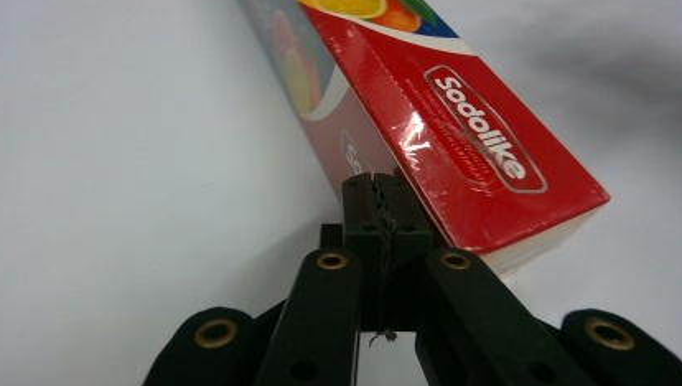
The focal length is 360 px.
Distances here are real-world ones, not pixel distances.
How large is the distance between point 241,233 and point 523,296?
0.112 m

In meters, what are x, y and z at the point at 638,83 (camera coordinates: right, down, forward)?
(0.188, -0.069, 0.225)

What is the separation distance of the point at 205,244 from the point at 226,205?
0.73 inches

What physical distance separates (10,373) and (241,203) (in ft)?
0.285

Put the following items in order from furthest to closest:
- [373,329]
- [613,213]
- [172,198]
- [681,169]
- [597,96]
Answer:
[597,96] > [681,169] > [613,213] > [172,198] > [373,329]

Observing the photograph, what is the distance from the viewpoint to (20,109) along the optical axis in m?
0.162

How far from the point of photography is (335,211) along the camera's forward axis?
0.150 meters

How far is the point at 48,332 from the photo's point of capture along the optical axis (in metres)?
0.114

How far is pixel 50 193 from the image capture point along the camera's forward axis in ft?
0.461

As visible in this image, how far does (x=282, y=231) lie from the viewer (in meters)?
0.143

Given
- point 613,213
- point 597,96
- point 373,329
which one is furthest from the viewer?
point 597,96

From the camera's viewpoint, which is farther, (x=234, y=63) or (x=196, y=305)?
(x=234, y=63)

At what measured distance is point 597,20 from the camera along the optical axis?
0.263 metres

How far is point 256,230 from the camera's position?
5.58 inches

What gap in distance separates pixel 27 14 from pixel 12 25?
1.2cm

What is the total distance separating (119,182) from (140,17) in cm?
11.9

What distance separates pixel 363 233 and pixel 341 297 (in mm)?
17

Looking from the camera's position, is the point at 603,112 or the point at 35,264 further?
the point at 603,112

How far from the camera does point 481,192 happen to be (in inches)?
3.82

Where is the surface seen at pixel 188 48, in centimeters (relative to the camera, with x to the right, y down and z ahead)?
(-8.4, -8.0, 19.6)

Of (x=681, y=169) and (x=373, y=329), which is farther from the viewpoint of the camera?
(x=681, y=169)

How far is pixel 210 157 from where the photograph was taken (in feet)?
0.519

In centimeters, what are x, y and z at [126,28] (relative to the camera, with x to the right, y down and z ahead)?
(-12.2, -9.3, 20.1)
